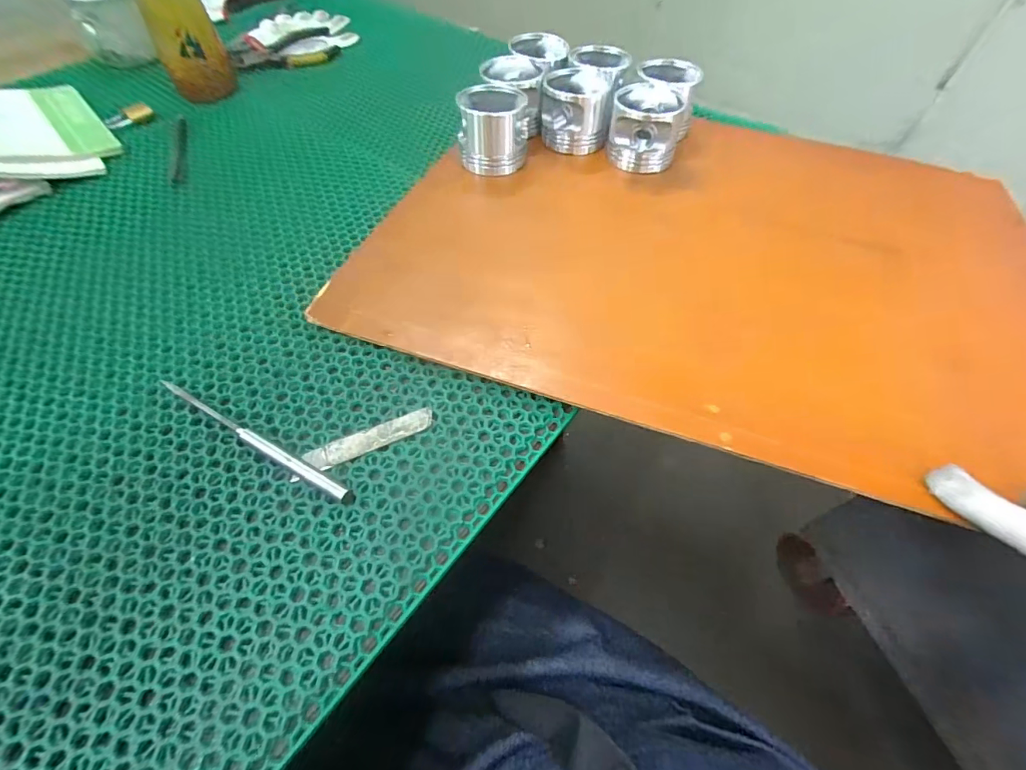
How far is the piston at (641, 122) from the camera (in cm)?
53.9
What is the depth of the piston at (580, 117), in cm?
56.1
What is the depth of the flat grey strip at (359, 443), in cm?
33.4
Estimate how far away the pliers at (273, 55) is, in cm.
69.8
